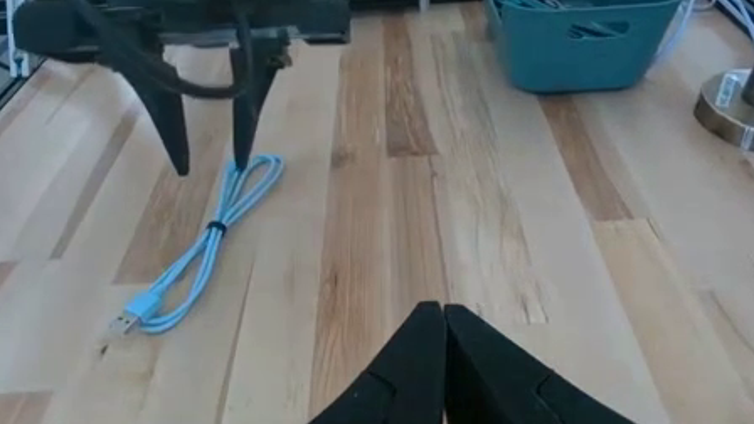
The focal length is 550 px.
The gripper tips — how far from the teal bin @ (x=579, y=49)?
39.1 cm.
